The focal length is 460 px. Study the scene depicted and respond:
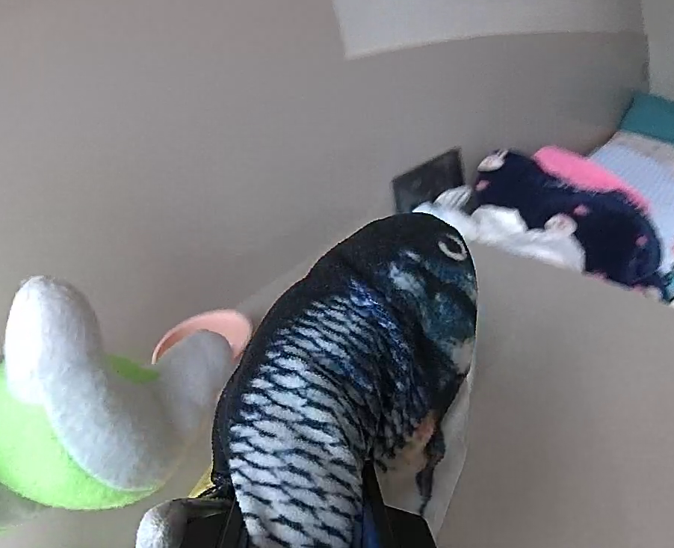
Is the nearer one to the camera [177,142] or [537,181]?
[177,142]

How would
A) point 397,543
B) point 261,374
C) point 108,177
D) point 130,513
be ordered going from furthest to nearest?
point 108,177
point 130,513
point 261,374
point 397,543

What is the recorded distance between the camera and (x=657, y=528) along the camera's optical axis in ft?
0.634

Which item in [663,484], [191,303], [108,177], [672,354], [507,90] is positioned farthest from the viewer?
[507,90]

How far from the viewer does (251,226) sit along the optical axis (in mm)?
485

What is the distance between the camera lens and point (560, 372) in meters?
0.318

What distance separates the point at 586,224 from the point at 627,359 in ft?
0.991

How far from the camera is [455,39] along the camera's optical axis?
654 mm

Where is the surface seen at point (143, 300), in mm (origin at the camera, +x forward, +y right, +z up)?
(415, -186, -21)

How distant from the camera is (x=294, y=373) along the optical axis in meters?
0.107

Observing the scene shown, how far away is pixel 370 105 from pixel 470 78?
0.847 feet

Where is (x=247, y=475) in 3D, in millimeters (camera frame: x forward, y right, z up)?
(93, -20, -44)

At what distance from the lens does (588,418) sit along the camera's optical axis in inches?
10.89

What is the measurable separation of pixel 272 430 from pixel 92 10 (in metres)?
0.394

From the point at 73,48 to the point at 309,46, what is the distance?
0.258 meters

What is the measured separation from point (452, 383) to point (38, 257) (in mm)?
356

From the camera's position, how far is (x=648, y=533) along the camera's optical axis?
193 mm

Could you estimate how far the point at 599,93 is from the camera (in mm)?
1252

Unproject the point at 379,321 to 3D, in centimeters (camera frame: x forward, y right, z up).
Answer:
(12.2, 1.1, -1.3)

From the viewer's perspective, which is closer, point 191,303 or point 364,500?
point 364,500

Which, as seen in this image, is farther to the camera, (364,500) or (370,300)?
(370,300)

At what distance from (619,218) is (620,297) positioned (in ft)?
0.762

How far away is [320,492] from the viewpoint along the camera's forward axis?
9.1 centimetres
